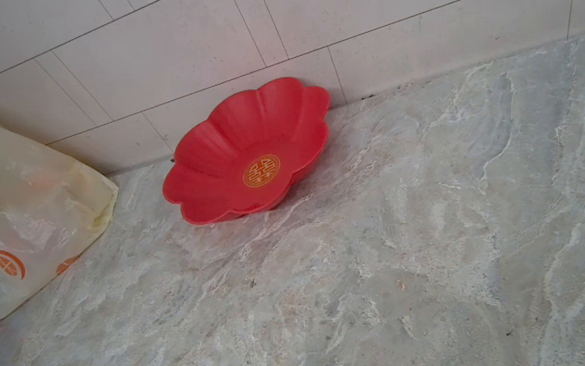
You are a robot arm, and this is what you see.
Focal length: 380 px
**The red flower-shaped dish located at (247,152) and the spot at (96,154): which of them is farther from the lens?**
The spot at (96,154)

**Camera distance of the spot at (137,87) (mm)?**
667 mm

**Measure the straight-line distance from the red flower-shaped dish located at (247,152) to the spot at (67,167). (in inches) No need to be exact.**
13 in

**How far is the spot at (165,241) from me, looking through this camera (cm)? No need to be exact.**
57 cm

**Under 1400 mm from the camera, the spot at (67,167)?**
Yes

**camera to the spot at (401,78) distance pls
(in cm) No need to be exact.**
58 cm

